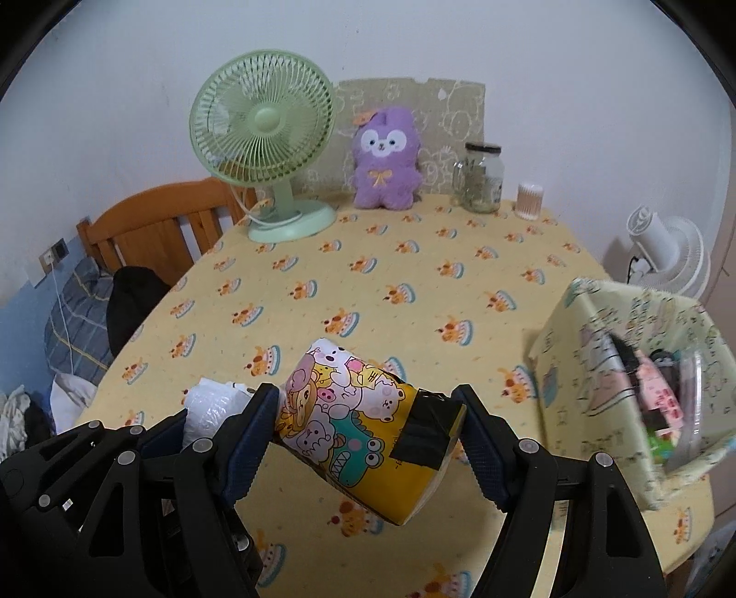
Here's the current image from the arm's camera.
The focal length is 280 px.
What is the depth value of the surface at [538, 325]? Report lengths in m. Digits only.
0.267

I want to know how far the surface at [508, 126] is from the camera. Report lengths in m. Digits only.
0.468

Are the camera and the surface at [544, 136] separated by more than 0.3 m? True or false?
True.

